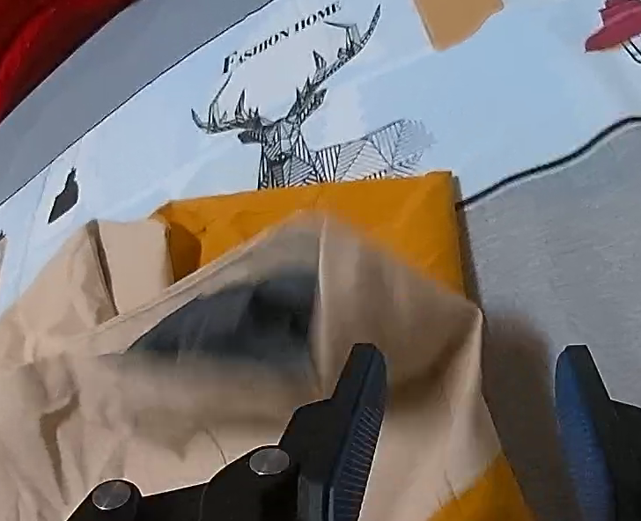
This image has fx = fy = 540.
Q: How far is the point at (44, 131) from where the picture was taken? In m, please. Reply in plain English.
A: Around 0.659 meters.
Q: Report the depth value at the point at (456, 197). In m, please. Reply in plain English.
A: Looks like 0.268 meters.
Q: Compute the depth of the point at (234, 169) in camera coordinates. In m, please. Reply in plain English.
A: Approximately 0.381 meters.
Q: What's the range from the camera to the point at (217, 114)? In m, please. Reply in plain English.
A: 0.429 meters.
Q: Could you work out the distance between the point at (130, 215) and the point at (519, 324)? In m, please. Reply in plain English.
A: Roughly 0.329 meters in a straight line.
